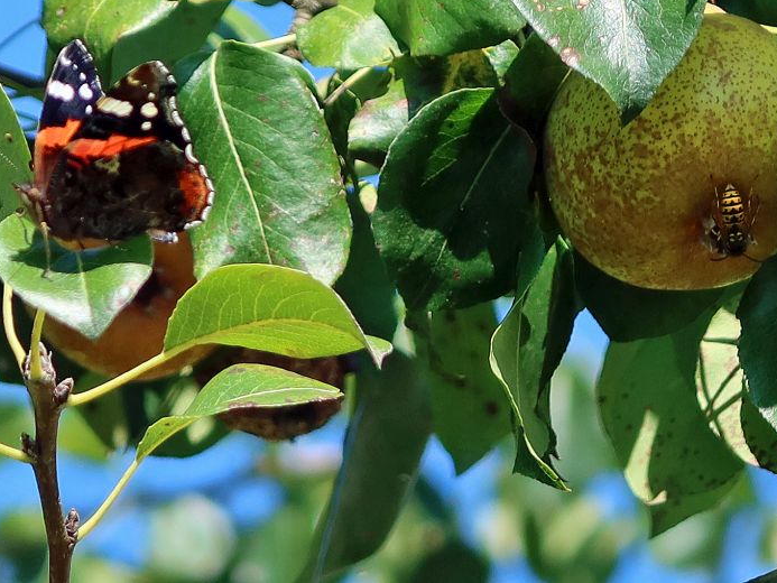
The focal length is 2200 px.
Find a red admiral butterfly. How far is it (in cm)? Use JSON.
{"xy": [114, 155], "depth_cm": 42.3}
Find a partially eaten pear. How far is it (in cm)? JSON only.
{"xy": [684, 166], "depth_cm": 38.7}
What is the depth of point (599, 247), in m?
0.398
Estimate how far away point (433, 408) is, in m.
0.519
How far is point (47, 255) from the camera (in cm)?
38.7
